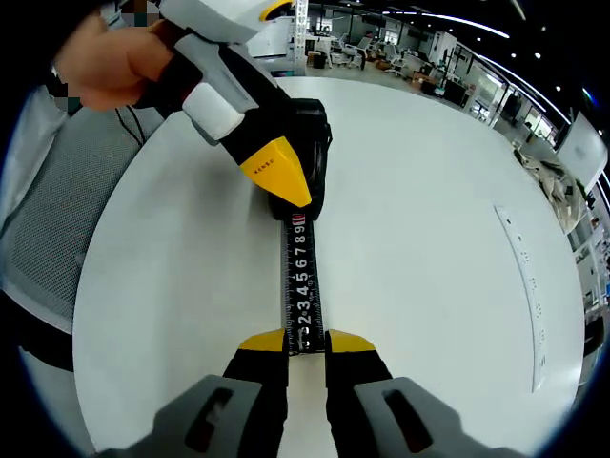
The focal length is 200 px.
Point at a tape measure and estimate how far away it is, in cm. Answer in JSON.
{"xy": [301, 288], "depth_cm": 12.8}
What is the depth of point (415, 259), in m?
0.160
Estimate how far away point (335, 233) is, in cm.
16.9
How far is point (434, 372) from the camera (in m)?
0.109
